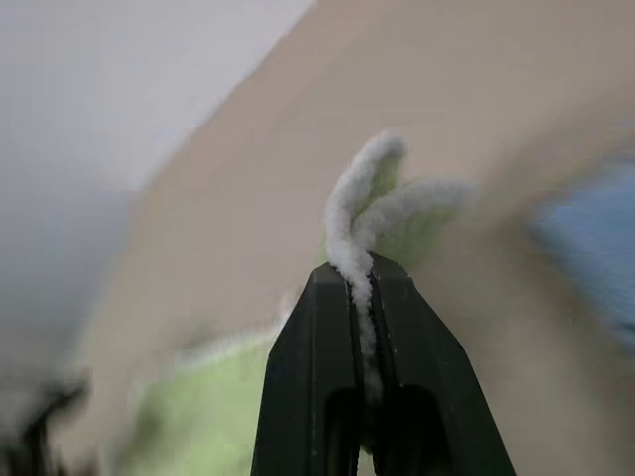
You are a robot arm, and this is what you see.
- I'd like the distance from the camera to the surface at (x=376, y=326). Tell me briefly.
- I'd estimate 68 mm.
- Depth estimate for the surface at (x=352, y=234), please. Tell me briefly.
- Looks like 89 mm.
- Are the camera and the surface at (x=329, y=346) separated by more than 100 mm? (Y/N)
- N
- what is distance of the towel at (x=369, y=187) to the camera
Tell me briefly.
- Its depth is about 96 mm.
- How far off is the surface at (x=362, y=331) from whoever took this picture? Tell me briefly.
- I'd say 69 mm.
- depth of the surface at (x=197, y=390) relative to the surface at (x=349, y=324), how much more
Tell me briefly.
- Just about 285 mm.
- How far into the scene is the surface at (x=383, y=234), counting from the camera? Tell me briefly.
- The camera is 96 mm from the surface at (x=383, y=234).
